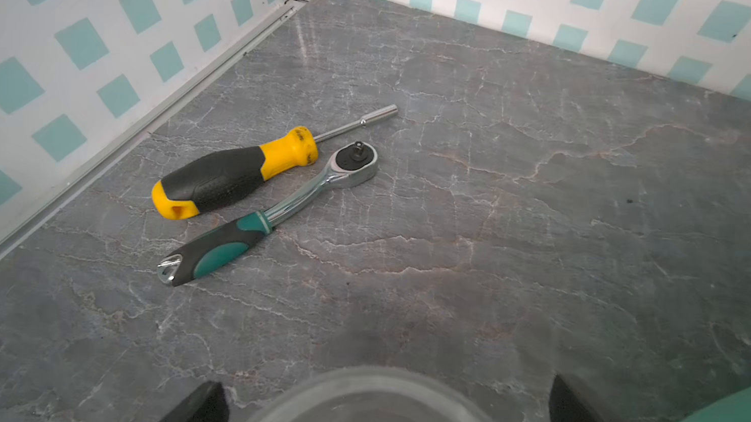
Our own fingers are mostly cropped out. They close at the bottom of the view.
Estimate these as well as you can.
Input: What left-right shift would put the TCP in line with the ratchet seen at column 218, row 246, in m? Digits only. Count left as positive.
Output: 0.098
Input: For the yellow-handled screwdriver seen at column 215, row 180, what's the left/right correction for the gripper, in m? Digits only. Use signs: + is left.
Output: 0.106
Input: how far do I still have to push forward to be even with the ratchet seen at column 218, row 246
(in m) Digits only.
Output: 0.109
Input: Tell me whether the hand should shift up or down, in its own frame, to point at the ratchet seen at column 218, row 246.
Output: down
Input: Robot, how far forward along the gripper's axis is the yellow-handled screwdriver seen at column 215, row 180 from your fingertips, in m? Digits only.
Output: 0.136
